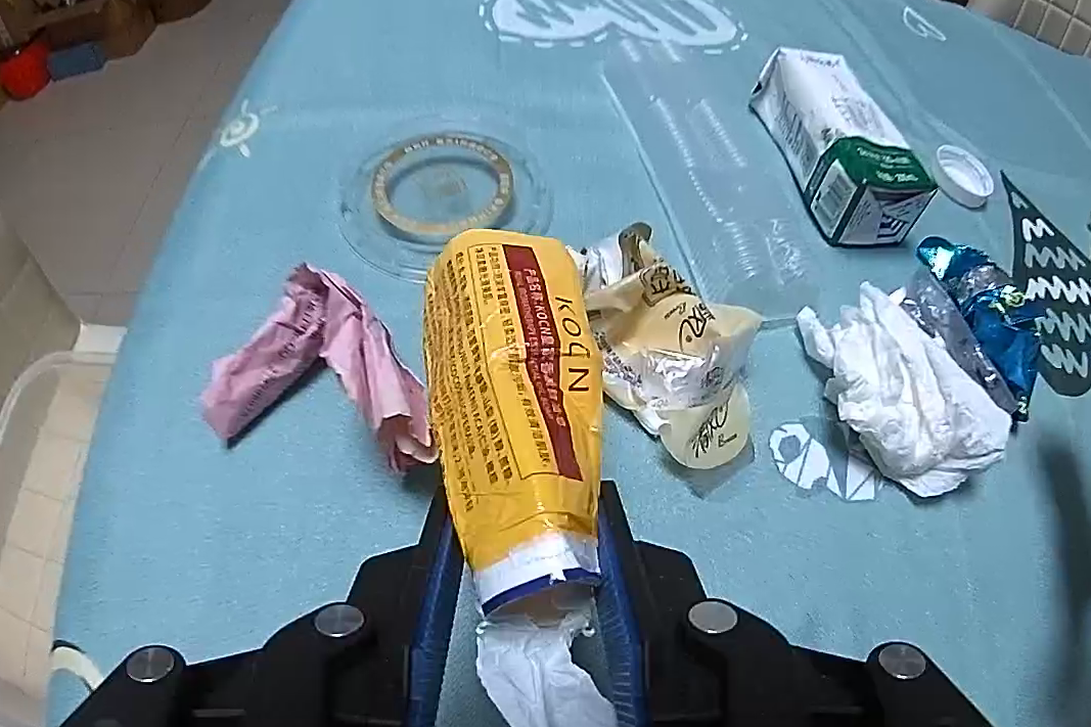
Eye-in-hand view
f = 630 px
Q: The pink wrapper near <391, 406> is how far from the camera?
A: 15.0 cm
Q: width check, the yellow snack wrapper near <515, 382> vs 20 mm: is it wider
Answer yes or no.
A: yes
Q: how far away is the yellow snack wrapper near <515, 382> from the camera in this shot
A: 11.7 cm
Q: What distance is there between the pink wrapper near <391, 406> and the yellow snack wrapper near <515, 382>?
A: 4.6 cm
